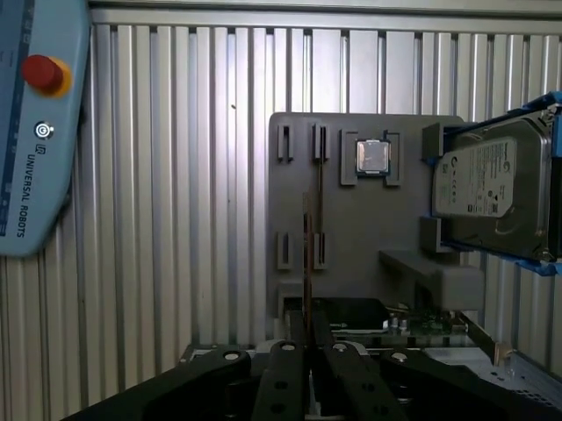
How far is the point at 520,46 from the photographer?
0.37 metres

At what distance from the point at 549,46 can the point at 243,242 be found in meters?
0.39

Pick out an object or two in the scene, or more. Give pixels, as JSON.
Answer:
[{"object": "ram", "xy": [306, 254]}]

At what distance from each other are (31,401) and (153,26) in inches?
16.51

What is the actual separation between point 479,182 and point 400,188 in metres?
0.09

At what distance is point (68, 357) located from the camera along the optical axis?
36.9 centimetres

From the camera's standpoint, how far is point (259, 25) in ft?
1.18

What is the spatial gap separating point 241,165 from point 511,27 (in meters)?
0.32

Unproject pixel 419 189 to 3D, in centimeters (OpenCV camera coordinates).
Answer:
(14.5, -2.7, 36.4)

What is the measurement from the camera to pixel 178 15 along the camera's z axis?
0.35 meters

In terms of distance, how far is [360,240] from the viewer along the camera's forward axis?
1.196 feet

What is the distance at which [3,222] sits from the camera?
0.33 m

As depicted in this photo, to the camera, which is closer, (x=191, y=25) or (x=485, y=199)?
(x=485, y=199)

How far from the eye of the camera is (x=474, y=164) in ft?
0.95

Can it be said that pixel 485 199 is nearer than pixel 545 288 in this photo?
Yes

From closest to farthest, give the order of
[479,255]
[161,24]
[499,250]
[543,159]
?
[543,159] < [499,250] < [161,24] < [479,255]

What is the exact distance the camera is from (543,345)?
38.7 cm

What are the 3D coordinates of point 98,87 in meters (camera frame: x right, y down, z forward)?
(-0.189, -0.132, 0.355)
